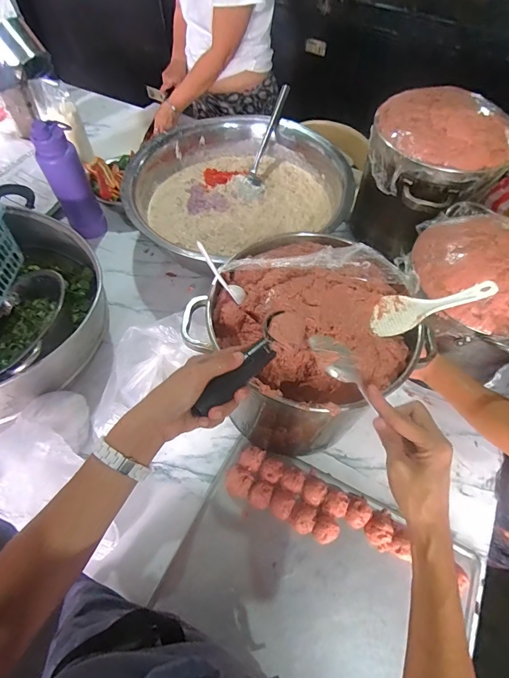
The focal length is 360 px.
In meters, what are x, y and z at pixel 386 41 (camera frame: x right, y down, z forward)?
(0.534, -1.199, 1.451)

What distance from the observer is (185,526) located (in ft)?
2.122

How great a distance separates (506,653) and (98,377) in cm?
147.1

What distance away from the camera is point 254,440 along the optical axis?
702 millimetres

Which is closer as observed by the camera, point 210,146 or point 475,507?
point 475,507

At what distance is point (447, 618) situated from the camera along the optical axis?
1.019ft

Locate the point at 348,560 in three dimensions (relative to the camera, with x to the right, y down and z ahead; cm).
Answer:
(15.7, 36.9, 61.2)

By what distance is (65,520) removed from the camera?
12.99 inches

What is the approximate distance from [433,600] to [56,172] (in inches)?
39.64

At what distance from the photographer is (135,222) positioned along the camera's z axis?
2.592ft

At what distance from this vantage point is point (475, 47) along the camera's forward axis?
4.319 ft

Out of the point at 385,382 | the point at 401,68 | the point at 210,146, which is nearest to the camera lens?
the point at 385,382

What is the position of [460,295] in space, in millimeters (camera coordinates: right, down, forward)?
(289, -60, 511)

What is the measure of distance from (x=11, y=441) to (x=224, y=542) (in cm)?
39.2

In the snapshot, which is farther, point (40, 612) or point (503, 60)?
point (503, 60)

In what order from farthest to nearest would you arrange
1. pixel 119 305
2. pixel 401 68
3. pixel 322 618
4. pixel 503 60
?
pixel 401 68, pixel 503 60, pixel 119 305, pixel 322 618

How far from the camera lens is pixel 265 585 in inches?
23.75

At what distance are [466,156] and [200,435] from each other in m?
0.742

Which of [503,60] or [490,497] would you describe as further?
[503,60]

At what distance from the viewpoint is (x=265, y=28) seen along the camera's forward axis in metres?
1.072

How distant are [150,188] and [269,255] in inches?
21.32

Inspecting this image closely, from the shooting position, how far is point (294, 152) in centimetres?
102.4

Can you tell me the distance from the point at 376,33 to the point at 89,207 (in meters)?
1.375
